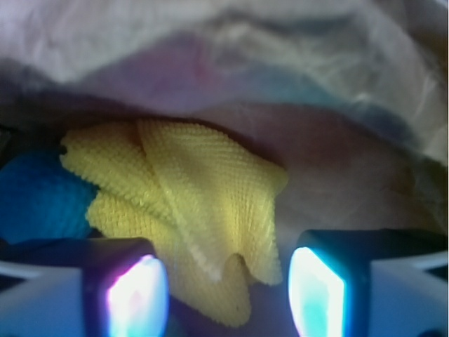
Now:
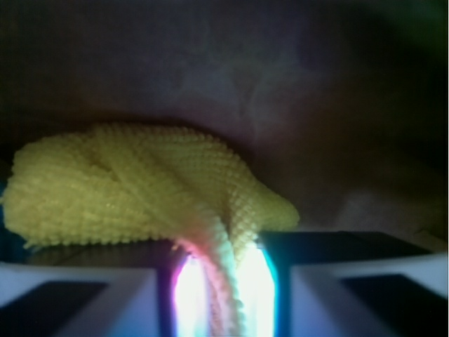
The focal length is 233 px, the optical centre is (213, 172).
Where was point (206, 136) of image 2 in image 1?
[213, 130]
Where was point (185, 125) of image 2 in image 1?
[197, 123]
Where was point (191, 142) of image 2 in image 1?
[202, 135]
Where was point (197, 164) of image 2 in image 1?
[207, 151]
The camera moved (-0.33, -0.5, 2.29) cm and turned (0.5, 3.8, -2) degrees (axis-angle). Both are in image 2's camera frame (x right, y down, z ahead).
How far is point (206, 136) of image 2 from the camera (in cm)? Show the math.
In image 1: (213, 130)
Lens distortion: small
With the camera's turn undone = (213, 130) rotated by (-0.5, -3.8, 2) degrees = (199, 132)
Shift in x = 199 - 206 = -7 px, too small to triangulate
Estimated depth ~ 6.1 cm
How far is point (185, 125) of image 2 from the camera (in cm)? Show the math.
In image 1: (197, 123)
Lens distortion: small
With the camera's turn undone = (197, 123) rotated by (-0.5, -3.8, 2) degrees = (183, 124)
Shift in x = 183 - 185 = -2 px, too small to triangulate
Estimated depth ~ 6.0 cm
